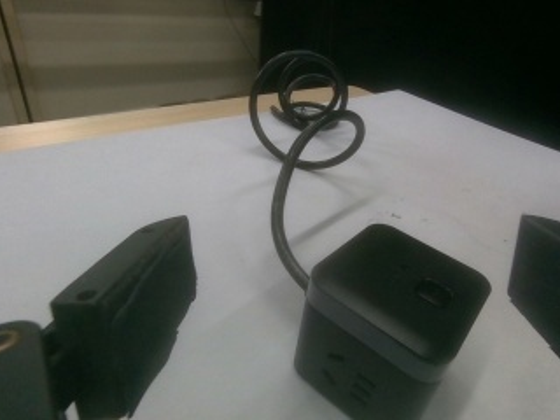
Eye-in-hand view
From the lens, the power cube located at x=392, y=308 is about 13.3 centimeters away.
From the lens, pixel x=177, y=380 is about 16.6 centimeters away.
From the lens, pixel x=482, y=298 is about 14.2 centimeters away.
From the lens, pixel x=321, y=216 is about 28.1 centimeters away.
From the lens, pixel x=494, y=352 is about 19.1 centimeters away.
